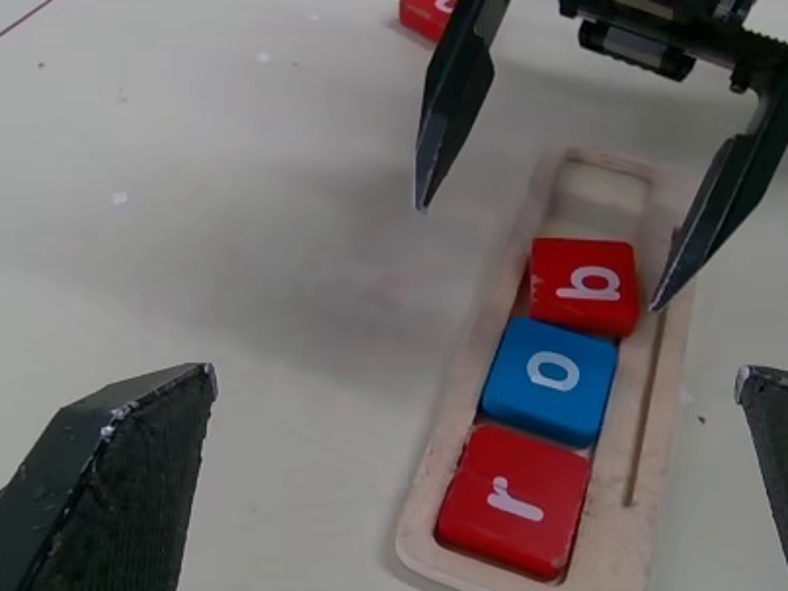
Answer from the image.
Operator: With x increasing rightward, is the step dx from the blue block at (549, 385) to the image centre positive?
[A] yes
[B] no
Robot: B
Operator: If the camera rolled a half turn around its lens axis, which side of the image would the wooden tray at (584, 194) be on, left or right?
[A] left
[B] right
Robot: A
Operator: Is the strip of image to the left of the wooden tray at (584, 194) wider than the strip to its right?
[A] yes
[B] no
Robot: A
